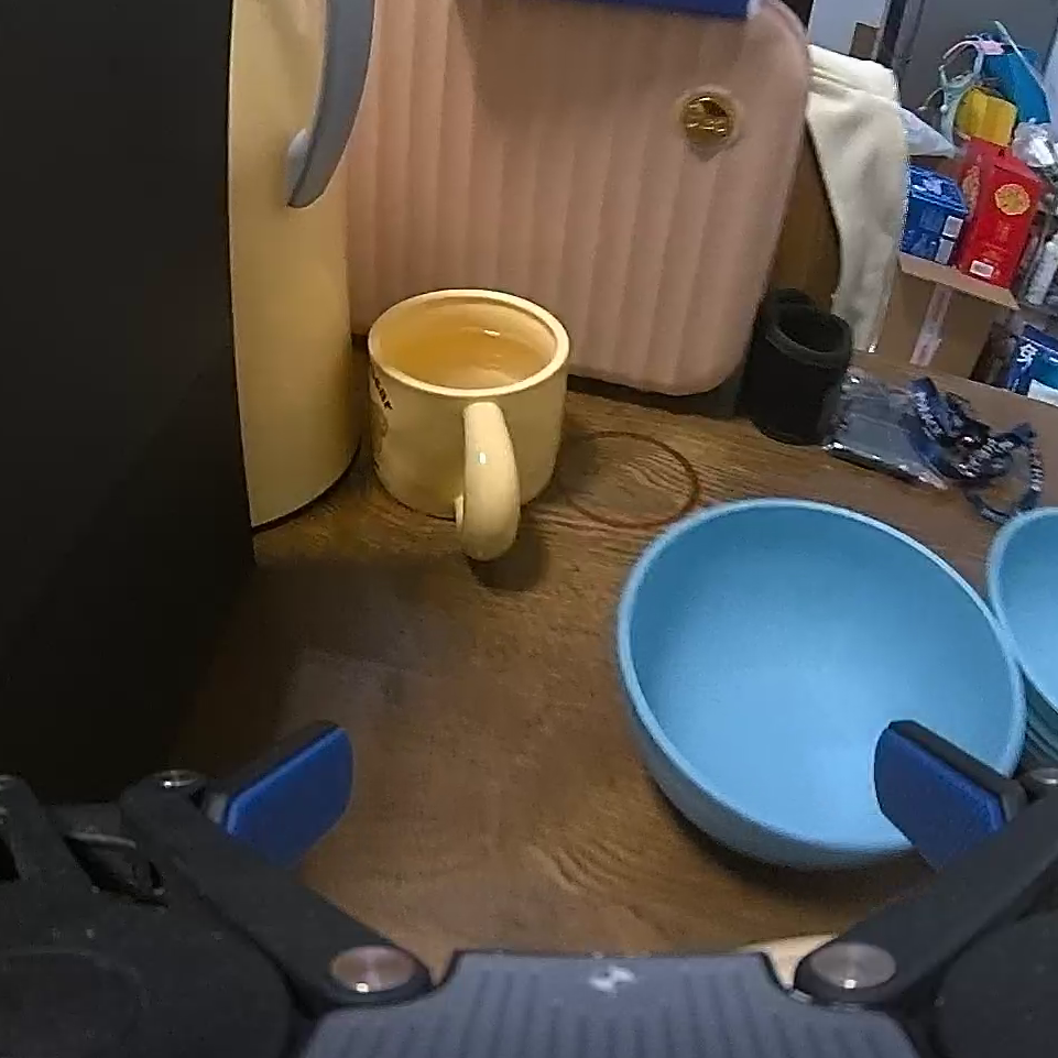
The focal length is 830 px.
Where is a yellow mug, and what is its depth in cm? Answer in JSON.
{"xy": [467, 411], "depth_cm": 35.1}
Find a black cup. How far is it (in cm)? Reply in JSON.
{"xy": [803, 367], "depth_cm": 45.3}
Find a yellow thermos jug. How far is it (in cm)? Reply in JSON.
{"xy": [291, 235], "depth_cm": 29.4}
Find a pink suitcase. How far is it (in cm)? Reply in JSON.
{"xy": [577, 180], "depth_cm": 39.9}
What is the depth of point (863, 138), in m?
0.608
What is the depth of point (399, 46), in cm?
35.9
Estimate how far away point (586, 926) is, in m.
0.266
